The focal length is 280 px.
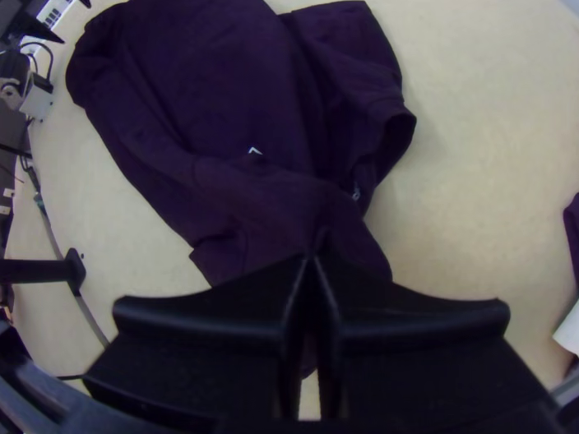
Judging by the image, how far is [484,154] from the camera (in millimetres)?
196

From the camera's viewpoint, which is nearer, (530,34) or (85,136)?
(530,34)

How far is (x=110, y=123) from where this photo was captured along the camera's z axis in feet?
0.851

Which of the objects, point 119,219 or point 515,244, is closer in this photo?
point 515,244

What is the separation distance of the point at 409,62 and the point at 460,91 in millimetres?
55

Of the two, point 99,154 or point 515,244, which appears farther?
point 99,154

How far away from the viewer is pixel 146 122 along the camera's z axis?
9.91 inches

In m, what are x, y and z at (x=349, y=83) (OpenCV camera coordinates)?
(0.045, -0.102, 0.195)

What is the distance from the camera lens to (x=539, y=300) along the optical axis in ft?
0.570

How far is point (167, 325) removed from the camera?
0.133 ft

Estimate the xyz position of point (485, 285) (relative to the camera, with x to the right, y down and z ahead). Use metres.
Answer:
(0.160, 0.063, 0.190)

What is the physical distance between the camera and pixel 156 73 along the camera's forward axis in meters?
0.257

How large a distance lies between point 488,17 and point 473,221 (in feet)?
0.769

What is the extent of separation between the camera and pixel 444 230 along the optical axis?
202 mm

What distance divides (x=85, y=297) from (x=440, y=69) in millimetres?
482

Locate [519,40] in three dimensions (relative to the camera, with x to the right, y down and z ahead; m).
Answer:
(0.251, -0.187, 0.185)

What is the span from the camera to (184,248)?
0.819ft

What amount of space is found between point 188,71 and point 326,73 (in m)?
0.142

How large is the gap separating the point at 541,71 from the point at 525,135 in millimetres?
93

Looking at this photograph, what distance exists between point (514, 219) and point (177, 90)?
1.119 feet

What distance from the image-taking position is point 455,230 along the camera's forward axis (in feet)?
0.655
